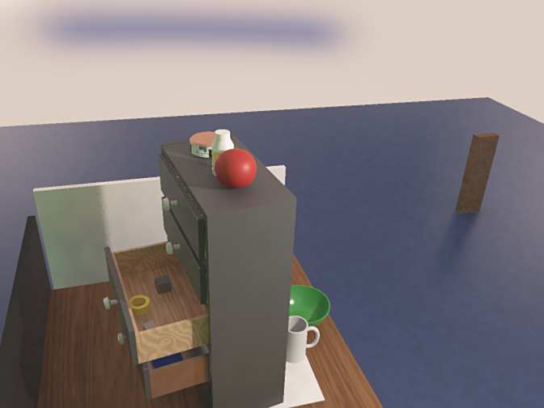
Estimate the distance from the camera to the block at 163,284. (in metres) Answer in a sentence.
In this image, the depth of the block at 163,284 is roughly 1.25 m.
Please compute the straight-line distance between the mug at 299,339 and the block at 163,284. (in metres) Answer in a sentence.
The mug at 299,339 and the block at 163,284 are 0.39 m apart.
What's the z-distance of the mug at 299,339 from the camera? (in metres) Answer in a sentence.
From where the picture was taken, the mug at 299,339 is about 1.36 m away.
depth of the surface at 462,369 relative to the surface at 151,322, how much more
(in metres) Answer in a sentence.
In this image, the surface at 462,369 is behind the surface at 151,322 by roughly 1.47 m.
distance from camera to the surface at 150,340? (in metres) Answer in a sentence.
From the viewpoint of this photo, the surface at 150,340 is 1.06 m away.
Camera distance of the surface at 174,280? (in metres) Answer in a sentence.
The depth at the surface at 174,280 is 1.31 m.
